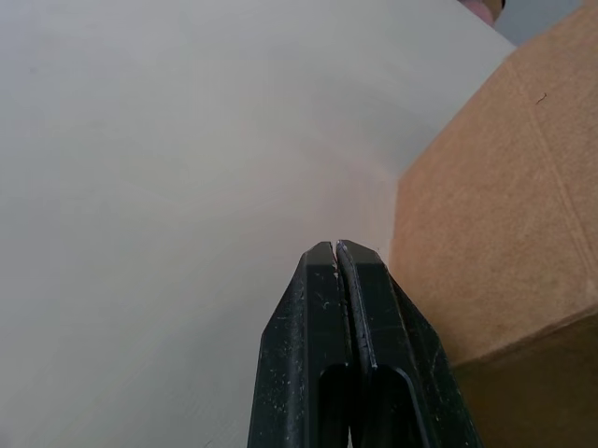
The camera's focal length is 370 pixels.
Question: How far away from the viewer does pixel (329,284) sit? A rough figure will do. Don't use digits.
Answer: Seven centimetres

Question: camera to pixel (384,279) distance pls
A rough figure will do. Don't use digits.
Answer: Seven centimetres

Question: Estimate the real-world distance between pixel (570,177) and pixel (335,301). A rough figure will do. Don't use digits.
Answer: Six centimetres

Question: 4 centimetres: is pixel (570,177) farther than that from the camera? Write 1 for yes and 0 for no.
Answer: 1

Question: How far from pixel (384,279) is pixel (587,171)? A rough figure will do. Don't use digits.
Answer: Five centimetres

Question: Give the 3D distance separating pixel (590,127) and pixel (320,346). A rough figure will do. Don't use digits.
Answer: Seven centimetres

